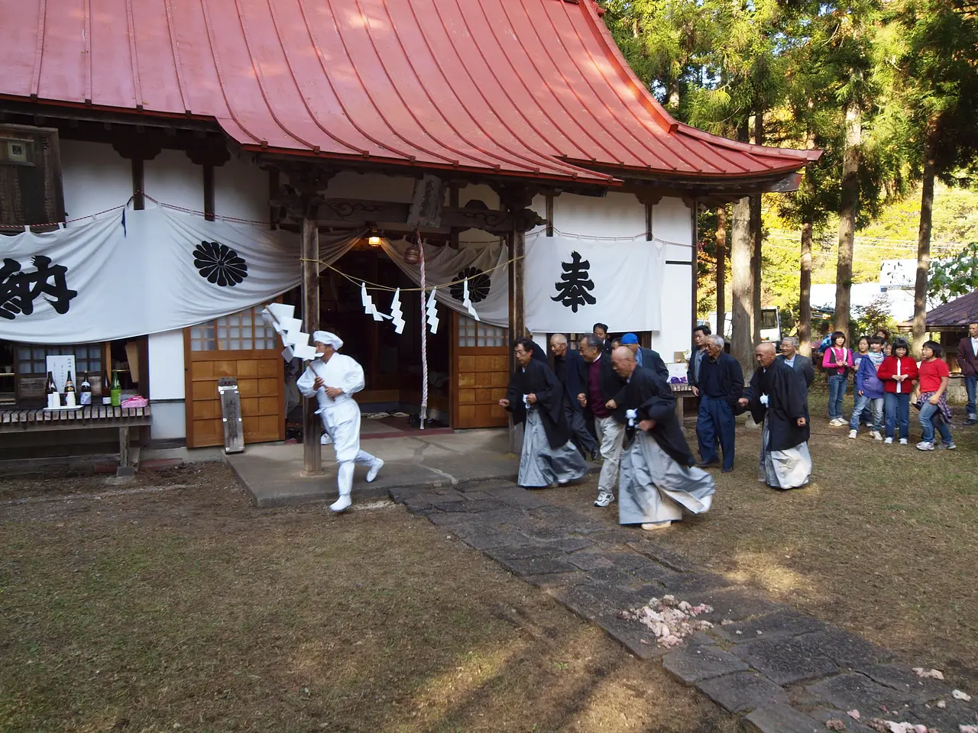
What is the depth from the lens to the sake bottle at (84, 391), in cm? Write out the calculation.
Edge pixels: (85, 374), (85, 405)
True size across the line of sight ≈ 36.8 cm
Apparent size = 405 - 374 = 31 px
Focal length ≈ 710 px
Distance from the camera = focal length * true size / apparent size = 710 * 36.8 / 31 = 842.8 cm
